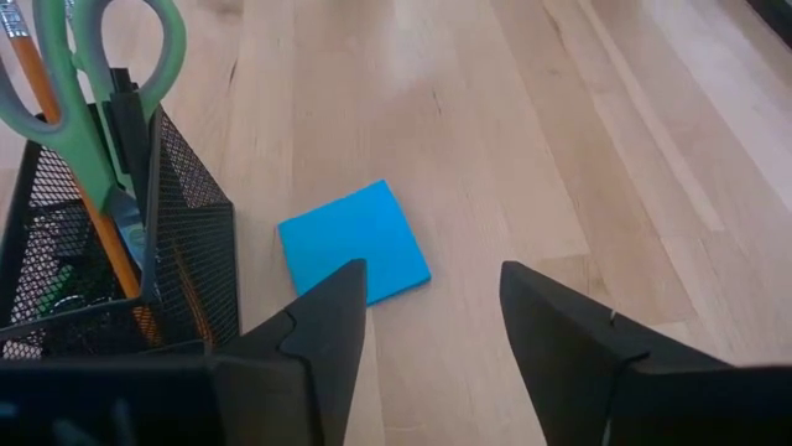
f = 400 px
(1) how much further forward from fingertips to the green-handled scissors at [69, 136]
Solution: approx. 0.071 meters
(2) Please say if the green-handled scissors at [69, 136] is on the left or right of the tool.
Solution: left
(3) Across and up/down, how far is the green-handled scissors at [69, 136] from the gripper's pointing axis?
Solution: left by 0.148 meters; up by 0.032 meters
